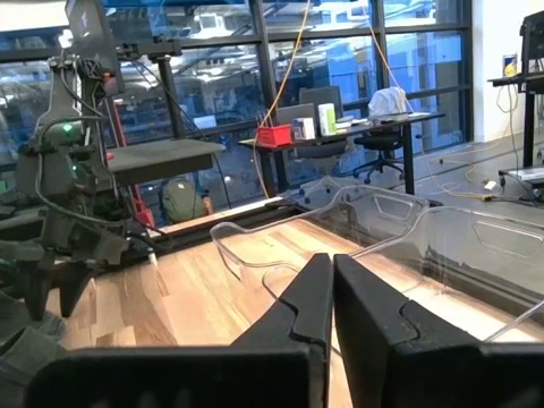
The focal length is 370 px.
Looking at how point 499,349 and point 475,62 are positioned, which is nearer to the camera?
point 499,349

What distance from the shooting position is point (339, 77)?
4142 millimetres

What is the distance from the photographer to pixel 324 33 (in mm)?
3979

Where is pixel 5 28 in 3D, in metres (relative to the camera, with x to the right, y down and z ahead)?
(-2.133, -1.405, 3.112)

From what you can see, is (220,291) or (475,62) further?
(475,62)

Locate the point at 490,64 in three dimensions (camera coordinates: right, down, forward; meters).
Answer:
(2.873, -1.847, 4.617)

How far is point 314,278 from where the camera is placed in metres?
0.085

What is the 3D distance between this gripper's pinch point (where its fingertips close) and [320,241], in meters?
0.562

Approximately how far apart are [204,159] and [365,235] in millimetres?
611

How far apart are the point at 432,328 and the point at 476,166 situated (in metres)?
4.441

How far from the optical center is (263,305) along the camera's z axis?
0.491 meters

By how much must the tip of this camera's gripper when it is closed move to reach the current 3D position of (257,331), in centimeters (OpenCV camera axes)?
(-2.2, 0.3, -4.5)

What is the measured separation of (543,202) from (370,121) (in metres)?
1.503

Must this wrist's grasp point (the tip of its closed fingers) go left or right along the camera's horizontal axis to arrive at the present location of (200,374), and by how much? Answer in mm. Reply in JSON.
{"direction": "left", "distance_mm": 26}

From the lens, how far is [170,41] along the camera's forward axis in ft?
4.334

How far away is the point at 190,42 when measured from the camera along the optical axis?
354.4 centimetres

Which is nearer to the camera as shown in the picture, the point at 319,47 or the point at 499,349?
the point at 499,349

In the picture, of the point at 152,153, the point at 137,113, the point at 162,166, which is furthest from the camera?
the point at 137,113

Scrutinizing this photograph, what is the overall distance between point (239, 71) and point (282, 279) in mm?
3496

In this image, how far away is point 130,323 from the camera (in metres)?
0.507

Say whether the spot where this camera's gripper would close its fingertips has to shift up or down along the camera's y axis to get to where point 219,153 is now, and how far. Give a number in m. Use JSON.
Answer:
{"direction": "up", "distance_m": 0.169}

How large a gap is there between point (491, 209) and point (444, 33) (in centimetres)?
300.8

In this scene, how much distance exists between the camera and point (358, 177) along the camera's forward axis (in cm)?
410.6

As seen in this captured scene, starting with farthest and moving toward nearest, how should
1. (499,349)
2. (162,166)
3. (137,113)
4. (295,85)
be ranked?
(295,85) → (137,113) → (162,166) → (499,349)

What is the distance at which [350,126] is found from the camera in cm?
282.3

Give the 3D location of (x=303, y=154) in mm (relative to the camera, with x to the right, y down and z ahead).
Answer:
(227, -350, 2615)

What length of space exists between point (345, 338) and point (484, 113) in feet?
18.708
